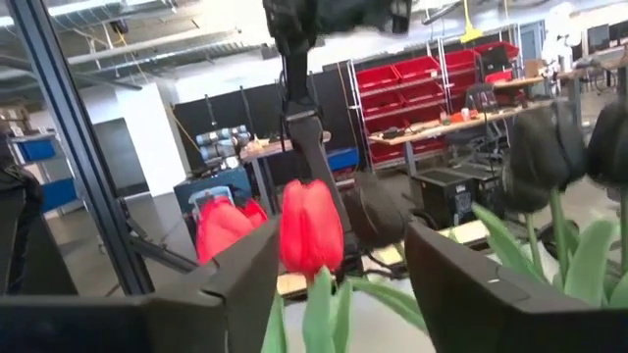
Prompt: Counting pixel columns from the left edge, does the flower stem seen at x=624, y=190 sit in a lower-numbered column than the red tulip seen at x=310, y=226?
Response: no

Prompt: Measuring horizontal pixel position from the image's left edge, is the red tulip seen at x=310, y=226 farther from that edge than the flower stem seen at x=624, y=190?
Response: no

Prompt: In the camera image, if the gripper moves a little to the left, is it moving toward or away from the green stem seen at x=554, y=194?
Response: away from

